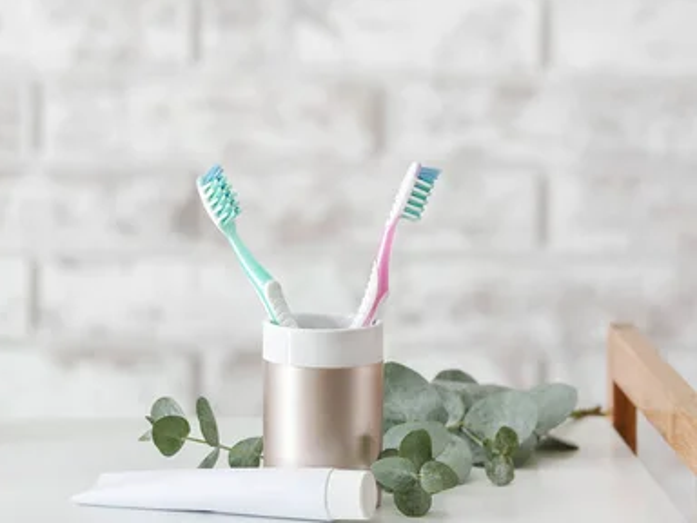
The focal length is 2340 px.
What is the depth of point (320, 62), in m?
1.771
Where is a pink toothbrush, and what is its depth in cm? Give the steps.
Position in the image: (398, 211)
Edge pixels: (360, 325), (423, 167)
Size in the image = √((423 - 360)² + (325 - 167)²) = 170 px
Real size ≈ 9.8 cm
Distance from the camera = focal length · real size / size in the image = 2340 · 9.8 / 170 = 134.9 cm
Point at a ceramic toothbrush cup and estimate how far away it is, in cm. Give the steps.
Position in the image: (322, 393)
Edge pixels: (322, 465), (323, 316)
Size in the image = √((323 - 322)² + (465 - 316)²) = 149 px
Real size ≈ 8.5 cm
Distance from the camera = focal length · real size / size in the image = 2340 · 8.5 / 149 = 133.5 cm
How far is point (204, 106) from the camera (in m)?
1.773
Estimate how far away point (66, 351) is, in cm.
179.2
